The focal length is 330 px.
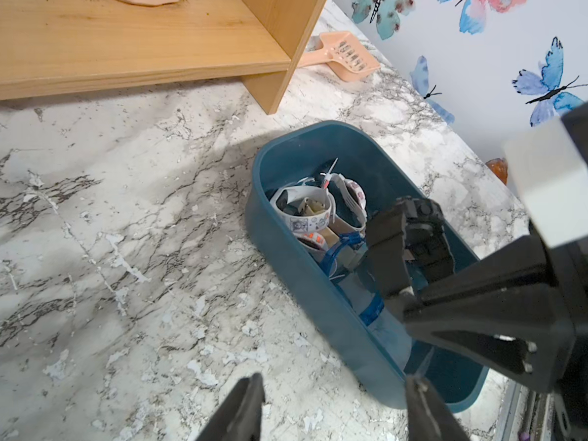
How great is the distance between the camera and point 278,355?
26.2 centimetres

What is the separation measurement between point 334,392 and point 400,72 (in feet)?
2.03

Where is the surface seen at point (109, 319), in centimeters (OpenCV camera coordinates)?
(-11.7, 5.9, 23.2)

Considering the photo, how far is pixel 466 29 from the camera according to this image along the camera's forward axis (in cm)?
56.3

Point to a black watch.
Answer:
(413, 231)

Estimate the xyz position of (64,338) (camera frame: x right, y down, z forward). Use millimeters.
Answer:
(-135, 65, 220)

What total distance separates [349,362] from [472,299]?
0.14 metres

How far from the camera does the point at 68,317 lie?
0.23 m

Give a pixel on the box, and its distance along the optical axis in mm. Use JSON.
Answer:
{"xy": [289, 236], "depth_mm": 237}

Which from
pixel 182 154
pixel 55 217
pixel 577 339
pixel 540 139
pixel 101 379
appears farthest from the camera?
pixel 182 154

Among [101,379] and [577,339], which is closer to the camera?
[577,339]

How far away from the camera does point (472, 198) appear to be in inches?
19.46

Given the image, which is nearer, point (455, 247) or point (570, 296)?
point (570, 296)

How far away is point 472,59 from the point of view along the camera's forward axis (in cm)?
57.7

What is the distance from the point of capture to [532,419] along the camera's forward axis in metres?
0.33

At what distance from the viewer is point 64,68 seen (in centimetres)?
22.2

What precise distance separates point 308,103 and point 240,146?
0.451 feet

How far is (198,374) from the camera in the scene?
9.27 inches

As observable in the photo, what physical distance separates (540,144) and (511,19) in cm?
59.6
